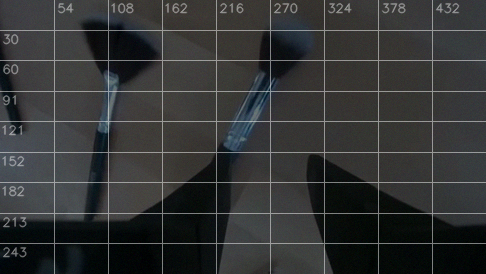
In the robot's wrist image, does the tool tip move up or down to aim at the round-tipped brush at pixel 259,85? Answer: Up.
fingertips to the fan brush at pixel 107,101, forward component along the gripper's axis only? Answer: 7.6 cm.
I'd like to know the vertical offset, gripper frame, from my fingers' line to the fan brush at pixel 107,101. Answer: Up 0.8 cm.
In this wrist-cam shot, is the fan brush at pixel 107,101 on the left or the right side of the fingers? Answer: Left.
